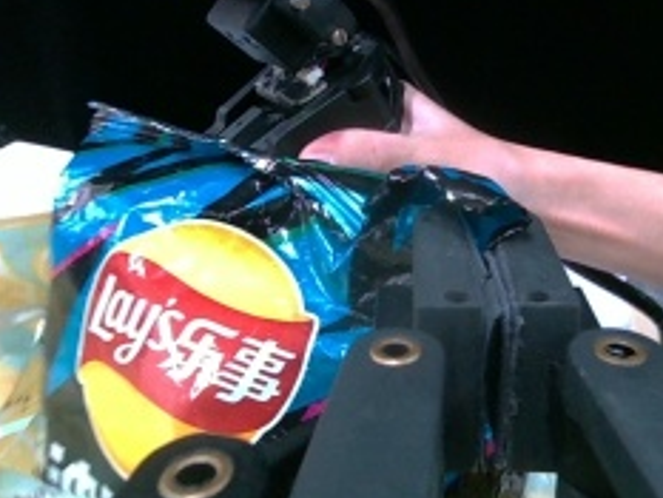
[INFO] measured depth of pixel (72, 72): 143.4cm.
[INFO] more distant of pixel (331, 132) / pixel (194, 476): Pixel (331, 132).
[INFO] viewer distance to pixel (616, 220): 28.3cm.
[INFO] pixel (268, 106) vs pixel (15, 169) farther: Pixel (15, 169).
